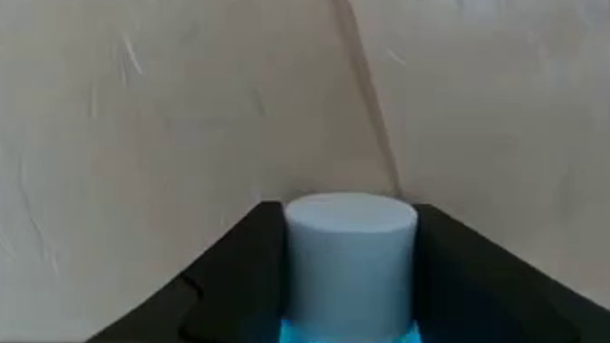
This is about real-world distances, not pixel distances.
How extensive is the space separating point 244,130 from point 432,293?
0.042 meters

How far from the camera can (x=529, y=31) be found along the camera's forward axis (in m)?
0.099

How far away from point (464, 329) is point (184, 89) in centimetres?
6.1

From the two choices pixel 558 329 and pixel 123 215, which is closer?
pixel 558 329

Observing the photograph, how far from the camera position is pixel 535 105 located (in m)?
0.102

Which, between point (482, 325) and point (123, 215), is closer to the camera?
point (482, 325)

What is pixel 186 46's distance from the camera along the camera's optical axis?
10.3 cm

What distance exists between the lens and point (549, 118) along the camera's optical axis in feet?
0.334

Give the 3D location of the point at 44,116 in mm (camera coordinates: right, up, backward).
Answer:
(-49, 10, -108)

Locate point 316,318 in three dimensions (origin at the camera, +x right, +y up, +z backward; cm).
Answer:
(0.2, -2.3, -9.4)

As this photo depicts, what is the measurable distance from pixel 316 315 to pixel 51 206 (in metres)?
0.056

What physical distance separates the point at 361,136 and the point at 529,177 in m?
0.030

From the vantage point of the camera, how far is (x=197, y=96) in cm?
10.5

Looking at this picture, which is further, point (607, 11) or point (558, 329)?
point (607, 11)

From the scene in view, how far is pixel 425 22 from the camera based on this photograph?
0.326 feet

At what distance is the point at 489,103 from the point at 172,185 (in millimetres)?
59

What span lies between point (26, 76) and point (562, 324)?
0.096m

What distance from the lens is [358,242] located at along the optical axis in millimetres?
91

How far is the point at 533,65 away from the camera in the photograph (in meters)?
0.100

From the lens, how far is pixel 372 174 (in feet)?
0.349

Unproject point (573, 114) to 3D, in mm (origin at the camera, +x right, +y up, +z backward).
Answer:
(46, 10, -101)
